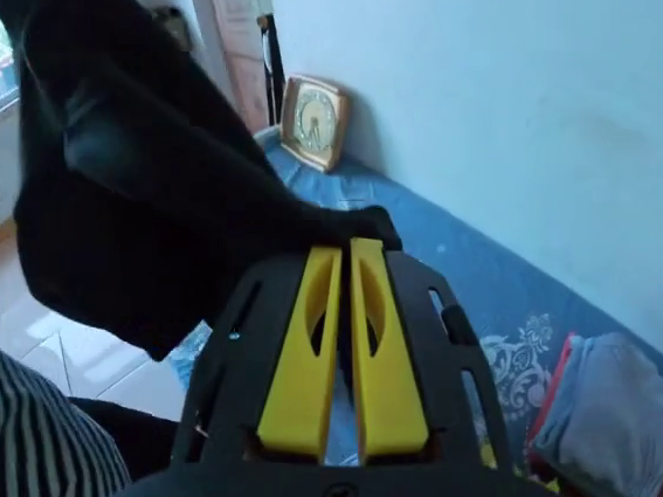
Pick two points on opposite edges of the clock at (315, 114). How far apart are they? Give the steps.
True span ≈ 33.8 cm
Edges: (307, 164), (321, 79)
Apparent span = sqrt((321 - 307)^2 + (164 - 79)^2) = 86 px
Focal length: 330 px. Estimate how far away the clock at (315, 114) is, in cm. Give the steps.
Depth = focal length * true span / apparent span = 330 * 33.8 / 86 = 129.7 cm
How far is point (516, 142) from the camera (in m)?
0.717
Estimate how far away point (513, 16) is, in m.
0.541
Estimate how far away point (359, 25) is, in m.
0.880
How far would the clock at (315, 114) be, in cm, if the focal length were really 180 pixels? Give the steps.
Depth = focal length * true span / apparent span = 180 * 33.8 / 86 = 70.7 cm
